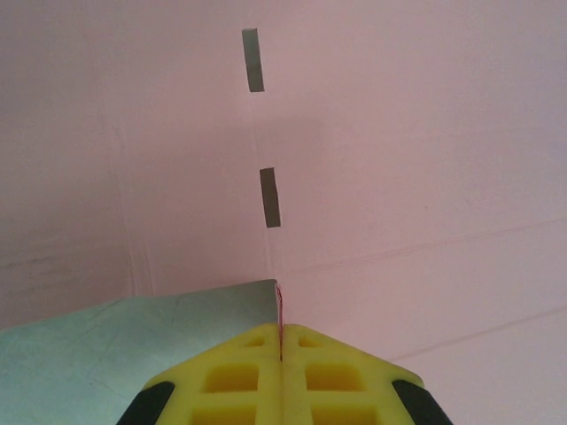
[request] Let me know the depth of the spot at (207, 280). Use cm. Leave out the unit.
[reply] 11.5
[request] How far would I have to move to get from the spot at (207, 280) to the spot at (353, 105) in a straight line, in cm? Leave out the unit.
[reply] 7.8
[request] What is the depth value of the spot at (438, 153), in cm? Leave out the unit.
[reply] 13.4
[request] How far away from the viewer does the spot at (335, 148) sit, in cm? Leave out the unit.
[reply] 12.2
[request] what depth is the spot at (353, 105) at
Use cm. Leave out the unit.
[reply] 12.3
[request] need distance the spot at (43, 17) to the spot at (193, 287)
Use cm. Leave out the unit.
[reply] 9.5
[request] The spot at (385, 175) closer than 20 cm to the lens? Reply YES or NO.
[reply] YES
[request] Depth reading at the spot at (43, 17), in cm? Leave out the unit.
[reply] 10.5
